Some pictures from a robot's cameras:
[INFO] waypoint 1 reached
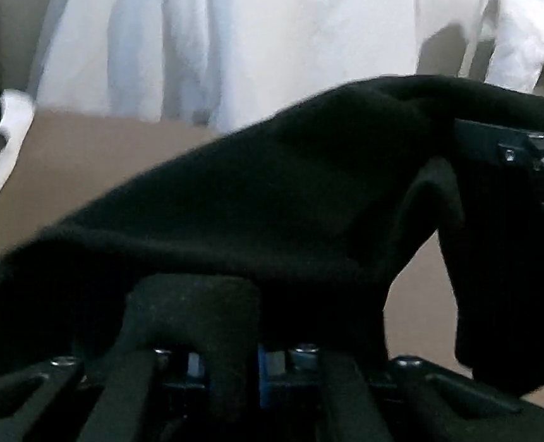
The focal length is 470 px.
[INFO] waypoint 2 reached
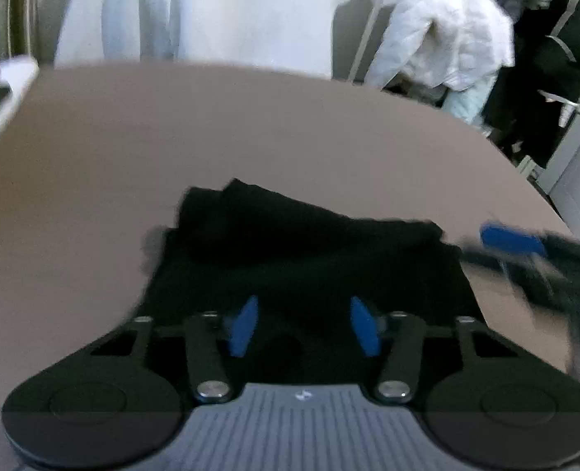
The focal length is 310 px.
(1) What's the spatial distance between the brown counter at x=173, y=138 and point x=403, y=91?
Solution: ~107.7 centimeters
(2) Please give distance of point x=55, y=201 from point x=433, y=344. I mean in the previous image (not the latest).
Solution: It comes to 45.5 centimeters.
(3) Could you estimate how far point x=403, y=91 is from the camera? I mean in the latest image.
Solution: 110.4 centimeters or so.
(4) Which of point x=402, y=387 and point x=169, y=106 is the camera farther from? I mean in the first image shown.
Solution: Point x=169, y=106 is the farther one.
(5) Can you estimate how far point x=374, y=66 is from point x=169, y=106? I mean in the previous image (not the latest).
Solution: Somewhere around 45.9 centimeters.
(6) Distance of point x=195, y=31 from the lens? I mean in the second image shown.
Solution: Looks like 62.5 centimeters.
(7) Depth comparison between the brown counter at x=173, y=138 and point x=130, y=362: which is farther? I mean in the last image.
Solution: The brown counter at x=173, y=138.
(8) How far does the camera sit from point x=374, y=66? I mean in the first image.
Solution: 97.6 centimeters.
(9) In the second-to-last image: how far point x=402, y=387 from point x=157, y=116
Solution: Estimated: 97.4 centimeters.
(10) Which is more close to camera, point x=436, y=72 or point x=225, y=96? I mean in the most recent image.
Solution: Point x=225, y=96 is nearer the lens.
